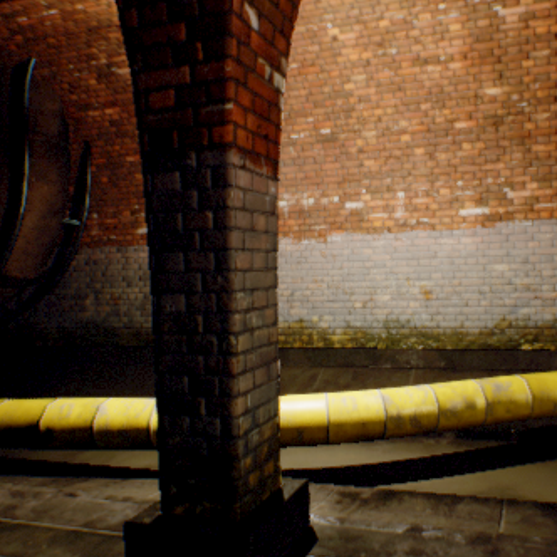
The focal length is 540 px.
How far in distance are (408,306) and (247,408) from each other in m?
4.93

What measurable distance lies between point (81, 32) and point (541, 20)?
536 centimetres

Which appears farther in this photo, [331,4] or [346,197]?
[346,197]

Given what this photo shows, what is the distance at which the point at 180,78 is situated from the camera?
8.17 ft

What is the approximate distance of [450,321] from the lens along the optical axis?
6.82m

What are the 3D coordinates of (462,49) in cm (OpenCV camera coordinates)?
(215, -267, 590)

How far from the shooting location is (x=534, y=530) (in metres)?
3.08

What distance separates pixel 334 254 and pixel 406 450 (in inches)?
122

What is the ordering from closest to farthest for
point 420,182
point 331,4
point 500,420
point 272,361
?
1. point 272,361
2. point 500,420
3. point 331,4
4. point 420,182

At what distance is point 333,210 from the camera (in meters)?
7.47

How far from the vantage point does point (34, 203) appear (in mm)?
8223

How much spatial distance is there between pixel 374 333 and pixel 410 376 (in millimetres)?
825

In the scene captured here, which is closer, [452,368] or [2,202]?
[452,368]

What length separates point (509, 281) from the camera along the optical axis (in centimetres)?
647

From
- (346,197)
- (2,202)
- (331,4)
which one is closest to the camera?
(331,4)

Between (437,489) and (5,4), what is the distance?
651 cm

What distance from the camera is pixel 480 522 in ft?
10.8

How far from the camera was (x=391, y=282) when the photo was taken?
716cm

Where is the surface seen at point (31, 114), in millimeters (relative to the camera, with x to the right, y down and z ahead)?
(-3318, -2281, 8124)

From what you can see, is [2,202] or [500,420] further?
[2,202]

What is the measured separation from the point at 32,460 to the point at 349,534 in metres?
3.85

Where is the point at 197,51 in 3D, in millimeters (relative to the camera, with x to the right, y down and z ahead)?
(-336, -1003, 2438)

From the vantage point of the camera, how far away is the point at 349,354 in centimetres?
735
